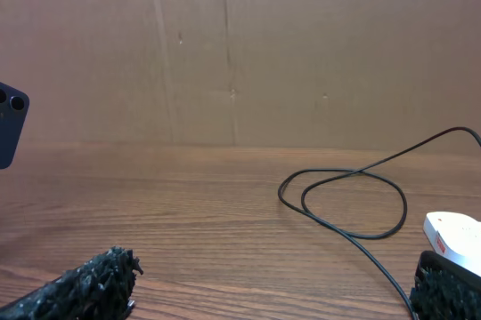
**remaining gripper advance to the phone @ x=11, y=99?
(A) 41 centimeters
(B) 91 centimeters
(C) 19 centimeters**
(C) 19 centimeters

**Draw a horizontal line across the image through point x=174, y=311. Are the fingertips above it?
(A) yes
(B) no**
(A) yes

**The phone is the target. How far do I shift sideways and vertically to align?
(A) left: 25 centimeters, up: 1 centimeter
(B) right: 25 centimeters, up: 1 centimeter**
(A) left: 25 centimeters, up: 1 centimeter

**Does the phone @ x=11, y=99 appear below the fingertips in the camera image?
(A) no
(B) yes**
(A) no

